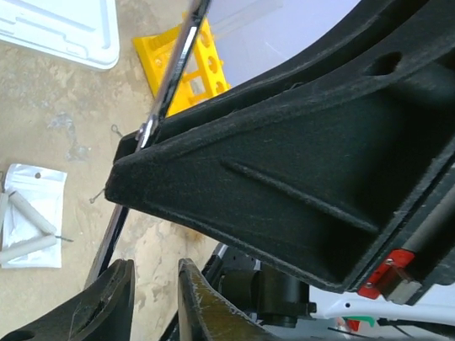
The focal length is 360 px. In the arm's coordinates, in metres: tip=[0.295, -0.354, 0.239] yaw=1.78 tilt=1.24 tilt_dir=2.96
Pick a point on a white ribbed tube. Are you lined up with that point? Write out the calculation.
White ribbed tube: pixel (25, 208)
Where the gripper would land if it went straight down: (155, 266)
Gap right in the picture ≈ 0.044 m (measured parallel to the ground, though from here the point appears left of the landing spot)
Gap up in the picture ≈ 0.065 m
Picture right, in the arm's axes = (cos(yaw), sin(yaw)) = (cos(1.78), sin(1.78)) = (-0.208, 0.978)
Picture up, in the arm's axes = (-sin(yaw), cos(yaw)) = (-0.978, -0.208)
Move = gap right · picture right + gap up · picture up = 0.044 · (-0.208, 0.978) + 0.065 · (-0.978, -0.208) = (-0.073, 0.030) m
Goal = tip + move = (0.295, -0.354) + (-0.073, 0.030) = (0.222, -0.324) m
Length of the move = √((-0.073)² + 0.030²) = 0.079 m
Lined up (within 0.02 m)? 0.079 ≥ 0.02, so no
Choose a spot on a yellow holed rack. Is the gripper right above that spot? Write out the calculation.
Yellow holed rack: pixel (154, 46)
Where the gripper would land if it went straight down: (155, 266)
Gap right in the picture ≈ 0.187 m
Gap up in the picture ≈ 0.310 m
Picture right, in the arm's axes = (cos(yaw), sin(yaw)) = (cos(1.78), sin(1.78)) = (-0.208, 0.978)
Picture up, in the arm's axes = (-sin(yaw), cos(yaw)) = (-0.978, -0.208)
Move = gap right · picture right + gap up · picture up = 0.187 · (-0.208, 0.978) + 0.310 · (-0.978, -0.208) = (-0.342, 0.118) m
Goal = tip + move = (0.295, -0.354) + (-0.342, 0.118) = (-0.047, -0.236) m
Length of the move = √((-0.342)² + 0.118²) = 0.362 m
Lined up (within 0.02 m)? 0.362 ≥ 0.02, so no
